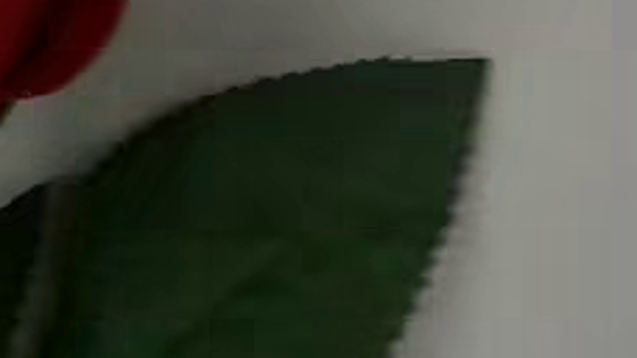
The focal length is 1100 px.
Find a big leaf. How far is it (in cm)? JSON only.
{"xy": [166, 264], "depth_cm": 13.4}
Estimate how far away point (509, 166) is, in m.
0.144
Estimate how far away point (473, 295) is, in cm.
14.8
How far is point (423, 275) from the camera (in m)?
0.137
